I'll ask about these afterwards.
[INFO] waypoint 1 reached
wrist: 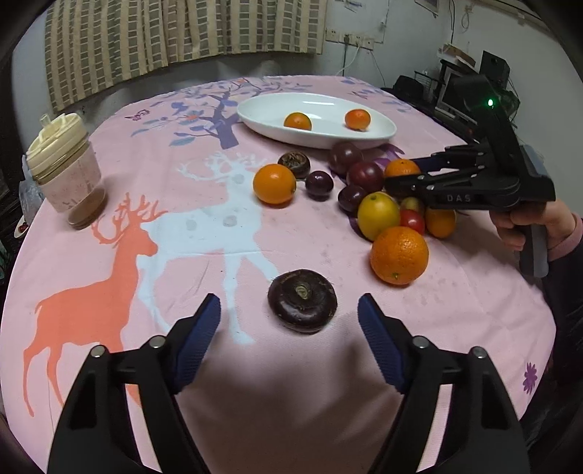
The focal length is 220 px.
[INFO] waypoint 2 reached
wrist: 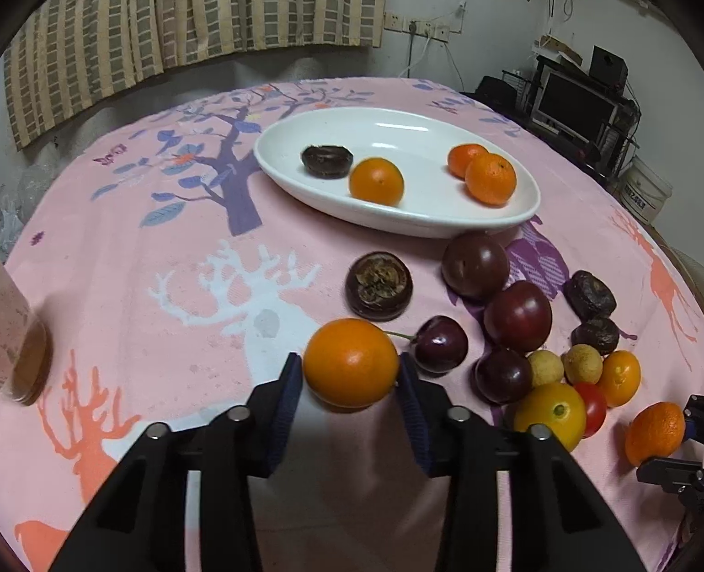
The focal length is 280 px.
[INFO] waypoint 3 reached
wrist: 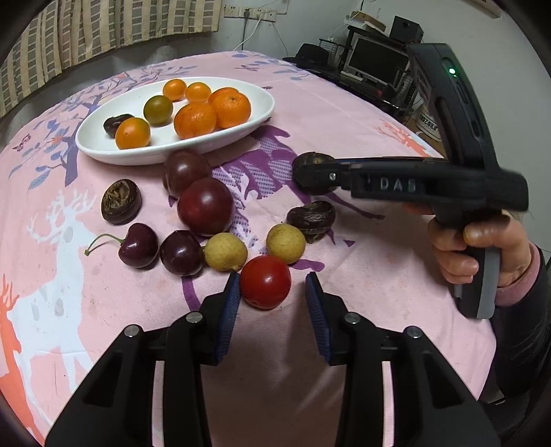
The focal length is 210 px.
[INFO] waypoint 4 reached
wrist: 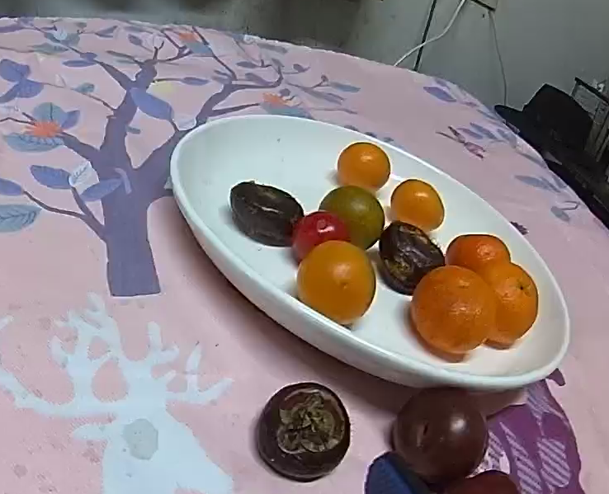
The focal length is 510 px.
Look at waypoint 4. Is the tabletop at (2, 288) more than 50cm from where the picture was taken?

No.

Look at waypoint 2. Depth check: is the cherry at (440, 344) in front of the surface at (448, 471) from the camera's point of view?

No.

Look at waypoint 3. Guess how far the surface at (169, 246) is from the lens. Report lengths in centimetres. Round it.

Its depth is about 11cm.

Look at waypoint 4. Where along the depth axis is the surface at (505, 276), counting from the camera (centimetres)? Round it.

It's about 27cm away.

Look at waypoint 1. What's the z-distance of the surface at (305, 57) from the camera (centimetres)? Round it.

Roughly 93cm.

